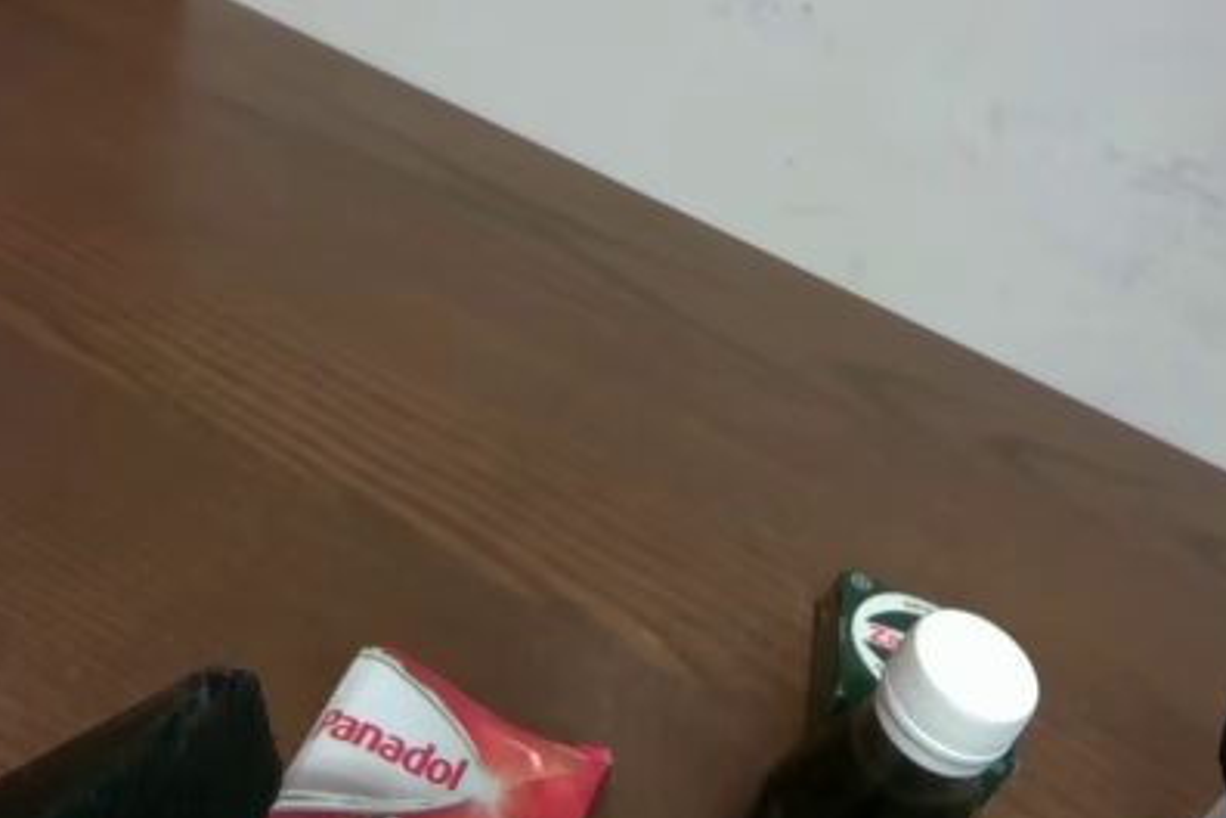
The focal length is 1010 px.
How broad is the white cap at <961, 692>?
To fit around the white cap at <961, 692>, the fingers should spread 0.029 metres.
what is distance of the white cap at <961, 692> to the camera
Relative to the camera, the white cap at <961, 692> sits at a depth of 0.203 metres.
